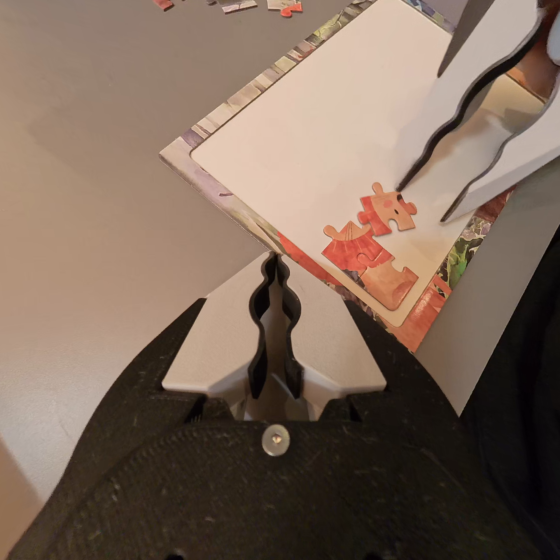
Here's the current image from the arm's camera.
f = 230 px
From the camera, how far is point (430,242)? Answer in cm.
About 17.4 cm

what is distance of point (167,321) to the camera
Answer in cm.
About 14.0 cm

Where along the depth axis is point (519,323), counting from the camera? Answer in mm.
About 165 mm

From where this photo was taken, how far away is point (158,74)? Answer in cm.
About 18.0 cm

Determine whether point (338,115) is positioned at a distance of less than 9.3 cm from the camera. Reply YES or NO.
NO

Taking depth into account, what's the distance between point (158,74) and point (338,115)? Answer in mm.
About 143 mm

